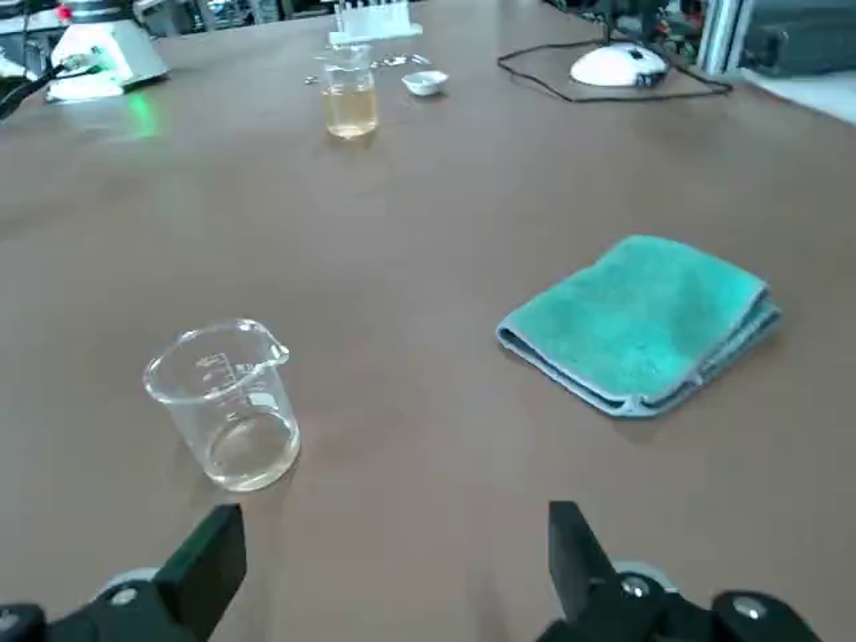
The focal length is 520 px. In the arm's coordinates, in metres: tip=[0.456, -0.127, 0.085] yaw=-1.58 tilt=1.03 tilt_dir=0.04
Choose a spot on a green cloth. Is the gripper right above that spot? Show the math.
Green cloth: at (634, 331)
Where the gripper would land: (427, 629)
Error right in the image ~ 0.130 m
Error up in the image ~ 0.159 m
Image right, in the arm's axes = (cos(yaw), sin(yaw)) = (cos(-1.58), sin(-1.58)) = (-0.009, -1.000)
Image up, in the arm's axes = (-sin(yaw), cos(yaw)) = (1.000, -0.009)
Move = error right * image right + error up * image up = 0.130 * (-0.009, -1.000) + 0.159 * (1.000, -0.009) = (0.158, -0.131) m
Target = tip + move = (0.456, -0.127) + (0.158, -0.131) = (0.614, -0.258) m
Distance to move = sqrt(0.158**2 + (-0.131)**2) = 0.205 m
Lined up (within 0.02 m)? 0.205 >= 0.02, so no
